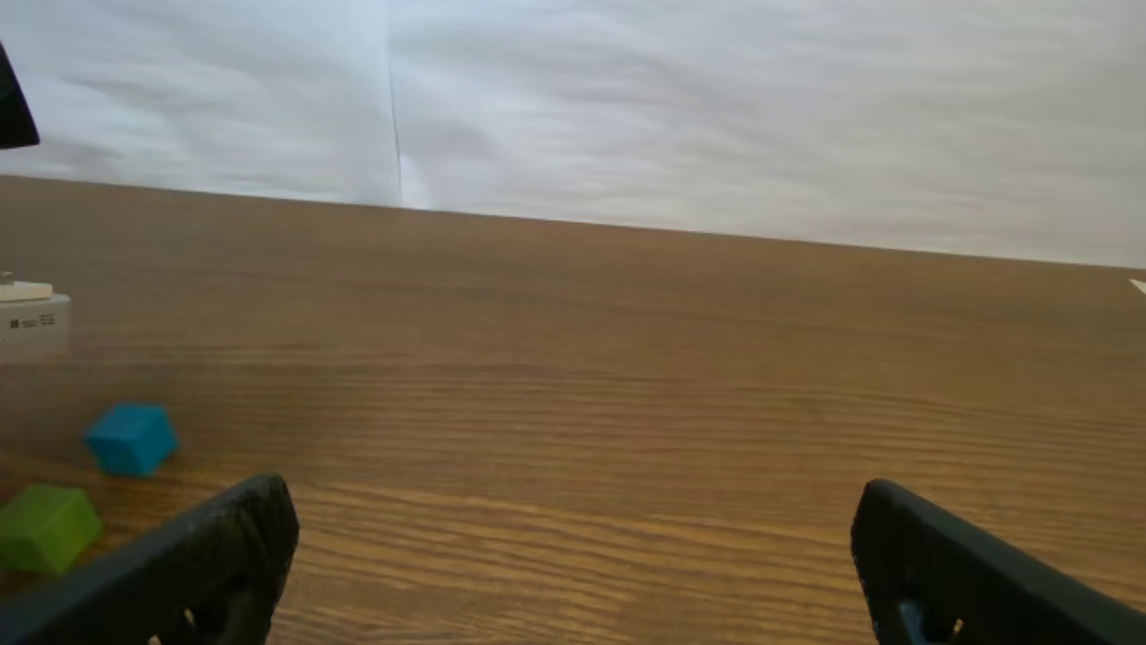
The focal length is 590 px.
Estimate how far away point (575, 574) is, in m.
0.28
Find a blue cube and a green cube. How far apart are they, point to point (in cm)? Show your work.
Blue cube: pixel (131, 439), depth ≈ 30.5 cm
Green cube: pixel (43, 527), depth ≈ 25.3 cm
Gap in the image plane ≈ 2.8 cm
Depth gap = 30.5 - 25.3 = 5.2 cm
Straight-line distance = √(gap in the image plane² + depth gap²) = √(2.8² + 5.2²) = 5.9 cm
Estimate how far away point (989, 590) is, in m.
0.07
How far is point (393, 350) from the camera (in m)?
0.42
